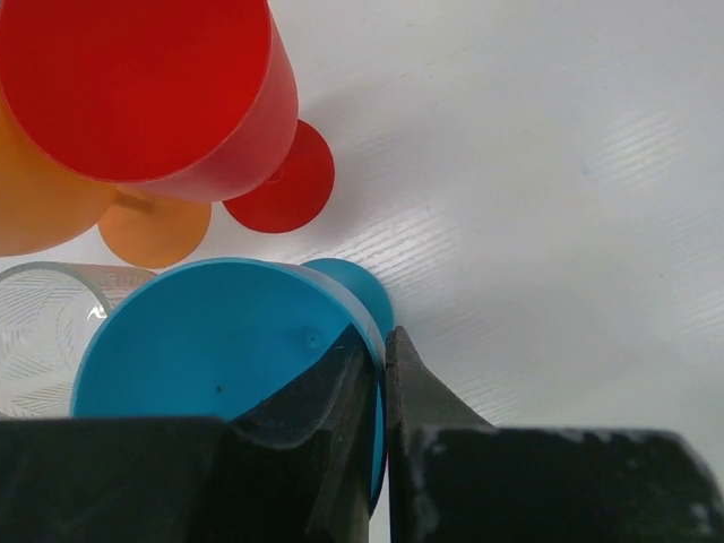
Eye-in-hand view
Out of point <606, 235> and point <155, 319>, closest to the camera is point <155, 319>.
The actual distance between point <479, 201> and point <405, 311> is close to 8.1 centimeters.
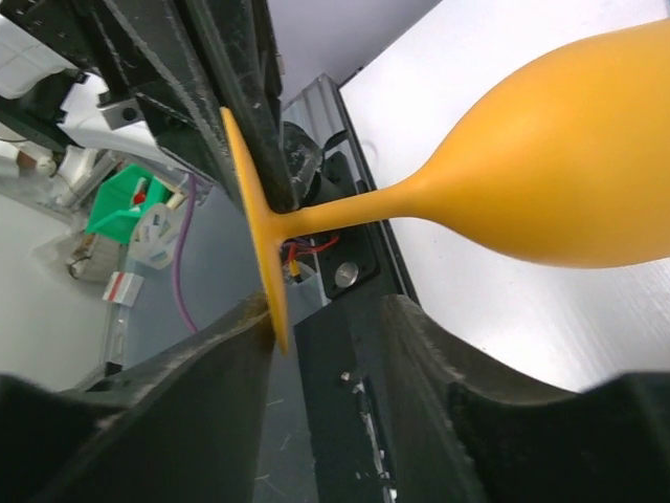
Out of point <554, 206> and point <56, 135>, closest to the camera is point <554, 206>.
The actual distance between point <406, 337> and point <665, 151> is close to 8.4 centimeters.
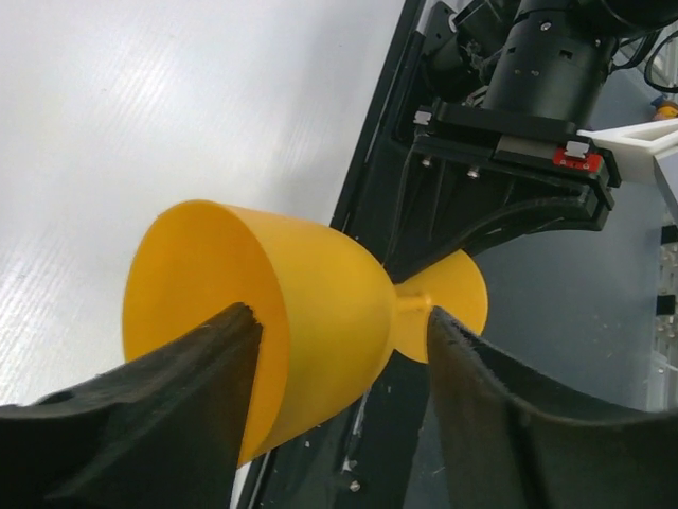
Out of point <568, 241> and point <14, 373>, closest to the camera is point <14, 373>.
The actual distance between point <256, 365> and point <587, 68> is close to 21.4 centimeters.
